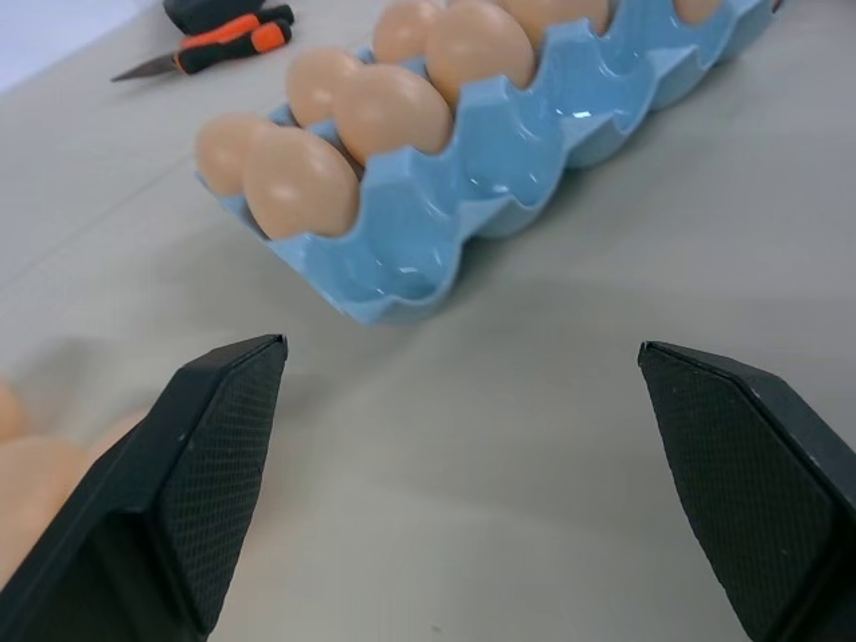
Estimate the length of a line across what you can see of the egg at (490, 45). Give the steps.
Real size ≈ 3.6 cm
Edge pixels: (427, 60), (526, 37)
Size in the image = √((526 - 427)² + (60 - 37)²) = 102 px
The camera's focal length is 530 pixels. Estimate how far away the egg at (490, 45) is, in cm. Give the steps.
Distance = focal length × real size / size in the image = 530 × 3.6 / 102 = 18.7 cm
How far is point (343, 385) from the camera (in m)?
0.164
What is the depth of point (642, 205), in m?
0.179
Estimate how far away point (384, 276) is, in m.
0.177
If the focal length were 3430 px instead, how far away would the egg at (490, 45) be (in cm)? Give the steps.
Distance = focal length × real size / size in the image = 3430 × 3.6 / 102 = 121.1 cm
